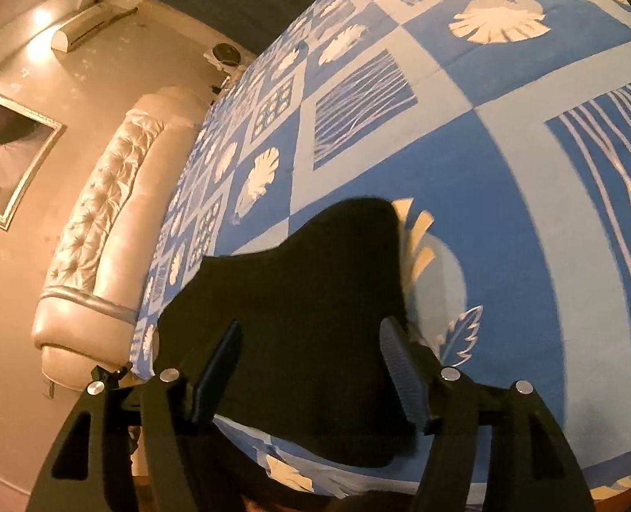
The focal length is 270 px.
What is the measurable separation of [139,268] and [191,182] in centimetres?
48.6

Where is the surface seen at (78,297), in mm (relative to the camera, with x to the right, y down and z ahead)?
(-1066, 195, 860)

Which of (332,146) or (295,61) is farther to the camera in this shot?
(295,61)

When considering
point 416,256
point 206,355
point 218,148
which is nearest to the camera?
point 206,355

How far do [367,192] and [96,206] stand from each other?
1.467 meters

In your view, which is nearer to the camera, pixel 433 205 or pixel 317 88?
pixel 433 205

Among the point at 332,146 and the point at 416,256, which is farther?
the point at 332,146

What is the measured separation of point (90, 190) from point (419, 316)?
1629mm

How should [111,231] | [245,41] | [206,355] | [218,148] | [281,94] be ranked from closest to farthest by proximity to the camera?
[206,355], [281,94], [218,148], [111,231], [245,41]

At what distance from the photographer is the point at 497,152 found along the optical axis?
0.142 meters

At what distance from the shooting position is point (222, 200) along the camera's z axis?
1.877ft

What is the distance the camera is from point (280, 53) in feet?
2.623

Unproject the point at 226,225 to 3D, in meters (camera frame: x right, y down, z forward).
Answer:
(-0.165, -0.056, 0.482)

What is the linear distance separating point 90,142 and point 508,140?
2.119 meters

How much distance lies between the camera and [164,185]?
4.191ft

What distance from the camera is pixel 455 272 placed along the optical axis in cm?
14.6

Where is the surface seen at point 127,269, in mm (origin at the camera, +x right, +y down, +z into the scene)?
(-868, 66, 1039)

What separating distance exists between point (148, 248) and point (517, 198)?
1365 mm

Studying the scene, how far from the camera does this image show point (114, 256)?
1.023m

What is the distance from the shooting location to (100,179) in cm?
111.8

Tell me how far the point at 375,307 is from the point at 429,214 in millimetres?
75

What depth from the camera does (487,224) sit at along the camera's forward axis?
5.45 inches

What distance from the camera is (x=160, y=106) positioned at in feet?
4.632
